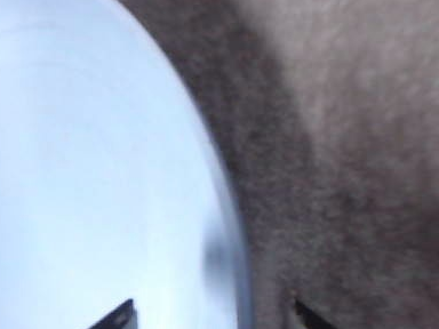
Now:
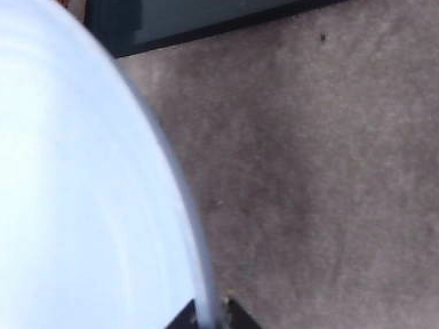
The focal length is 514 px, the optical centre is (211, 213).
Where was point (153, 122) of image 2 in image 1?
moved
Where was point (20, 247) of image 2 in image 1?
out of view
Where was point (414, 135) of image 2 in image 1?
[313, 38]
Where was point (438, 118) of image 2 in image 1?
[350, 4]
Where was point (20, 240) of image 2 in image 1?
out of view
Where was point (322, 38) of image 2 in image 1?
out of view
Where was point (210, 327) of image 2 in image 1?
on the gripper
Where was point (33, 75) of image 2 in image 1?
out of view
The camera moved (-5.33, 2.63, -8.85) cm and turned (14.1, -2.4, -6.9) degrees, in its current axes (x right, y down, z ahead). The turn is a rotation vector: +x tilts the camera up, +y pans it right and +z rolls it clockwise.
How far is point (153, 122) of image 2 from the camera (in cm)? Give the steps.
Match in image 1: it moved, so can't triangulate
Depth ≈ 11.5 cm
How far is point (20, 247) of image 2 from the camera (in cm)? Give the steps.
Match in image 1: out of view, so can't triangulate
Depth ≈ 18.9 cm
